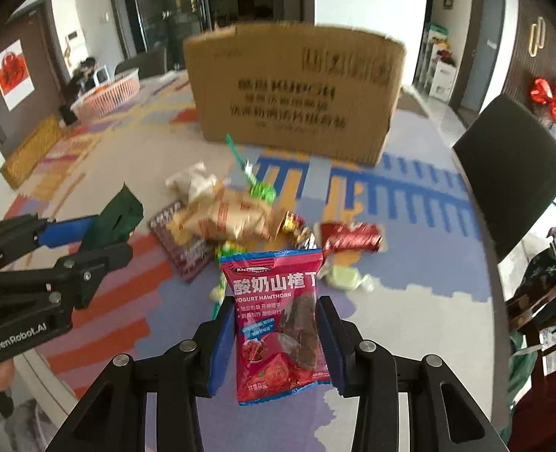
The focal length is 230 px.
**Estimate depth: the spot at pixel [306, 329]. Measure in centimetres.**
10.6

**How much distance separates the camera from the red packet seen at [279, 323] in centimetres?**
10.6

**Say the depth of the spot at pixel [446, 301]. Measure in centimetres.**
15.7

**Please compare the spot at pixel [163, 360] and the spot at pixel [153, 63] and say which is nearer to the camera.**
spot at pixel [163, 360]

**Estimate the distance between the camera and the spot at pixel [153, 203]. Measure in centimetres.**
23.8

